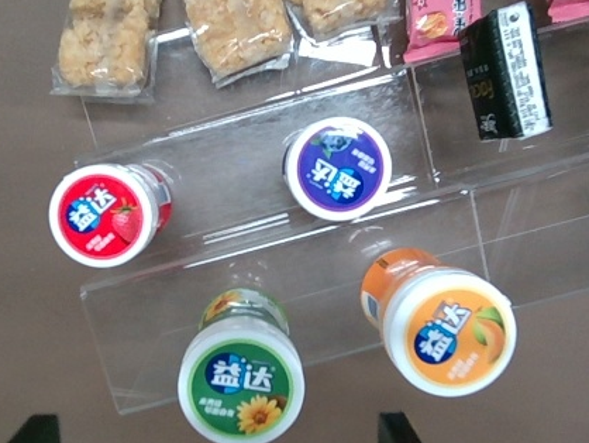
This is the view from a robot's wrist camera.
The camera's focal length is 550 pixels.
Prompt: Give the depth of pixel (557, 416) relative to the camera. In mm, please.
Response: Pixel (557, 416) has a depth from the camera of 494 mm.

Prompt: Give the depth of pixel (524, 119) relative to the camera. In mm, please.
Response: Pixel (524, 119) has a depth from the camera of 319 mm.

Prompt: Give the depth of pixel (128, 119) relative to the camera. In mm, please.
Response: Pixel (128, 119) has a depth from the camera of 439 mm.

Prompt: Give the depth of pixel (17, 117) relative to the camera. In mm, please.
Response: Pixel (17, 117) has a depth from the camera of 434 mm.

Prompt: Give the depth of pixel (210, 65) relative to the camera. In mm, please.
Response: Pixel (210, 65) has a depth from the camera of 399 mm.

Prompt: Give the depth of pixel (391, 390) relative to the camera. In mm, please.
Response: Pixel (391, 390) has a depth from the camera of 481 mm.

